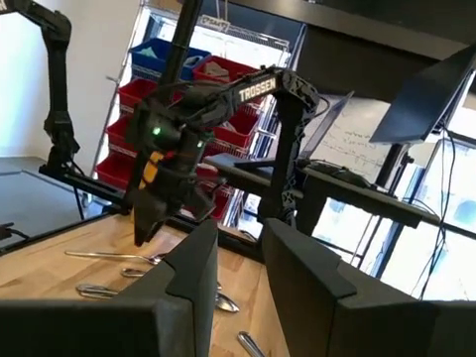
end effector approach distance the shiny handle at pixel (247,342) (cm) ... 23.6
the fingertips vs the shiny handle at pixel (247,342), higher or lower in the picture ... higher
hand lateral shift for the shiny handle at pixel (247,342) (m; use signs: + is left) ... -0.036
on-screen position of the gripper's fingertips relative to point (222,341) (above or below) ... above
